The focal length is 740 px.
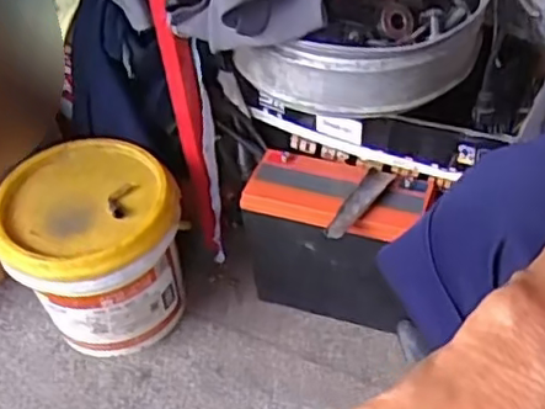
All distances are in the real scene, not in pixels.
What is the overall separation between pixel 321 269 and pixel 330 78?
0.21 meters

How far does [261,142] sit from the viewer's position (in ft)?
2.70

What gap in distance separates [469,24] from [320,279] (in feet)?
0.99

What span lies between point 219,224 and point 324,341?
18.5cm

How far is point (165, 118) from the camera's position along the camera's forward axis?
0.80 metres

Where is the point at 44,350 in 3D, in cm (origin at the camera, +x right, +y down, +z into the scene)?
(-25.4, 16.4, 85.1)

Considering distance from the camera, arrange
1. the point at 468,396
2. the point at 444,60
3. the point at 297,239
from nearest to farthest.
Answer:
1. the point at 468,396
2. the point at 444,60
3. the point at 297,239

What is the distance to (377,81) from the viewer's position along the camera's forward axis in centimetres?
66.5

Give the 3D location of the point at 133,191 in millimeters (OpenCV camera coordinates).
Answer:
(-139, -13, 766)

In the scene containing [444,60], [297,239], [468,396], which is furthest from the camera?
[297,239]

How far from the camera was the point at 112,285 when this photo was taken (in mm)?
723

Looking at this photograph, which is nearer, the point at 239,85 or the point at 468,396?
the point at 468,396

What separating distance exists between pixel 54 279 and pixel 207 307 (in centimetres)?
23.6

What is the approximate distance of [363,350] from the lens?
804mm

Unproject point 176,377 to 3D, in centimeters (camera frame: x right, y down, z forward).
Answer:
(-10.2, 18.6, 80.2)

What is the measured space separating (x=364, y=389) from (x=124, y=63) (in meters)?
0.41

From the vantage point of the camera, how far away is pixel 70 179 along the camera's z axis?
79.4cm

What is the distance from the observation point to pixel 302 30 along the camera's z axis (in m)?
0.64

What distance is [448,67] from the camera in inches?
26.86

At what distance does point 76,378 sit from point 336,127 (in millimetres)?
388

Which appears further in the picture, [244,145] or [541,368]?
[244,145]

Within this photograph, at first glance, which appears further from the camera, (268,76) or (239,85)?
(239,85)

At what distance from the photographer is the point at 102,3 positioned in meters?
0.73
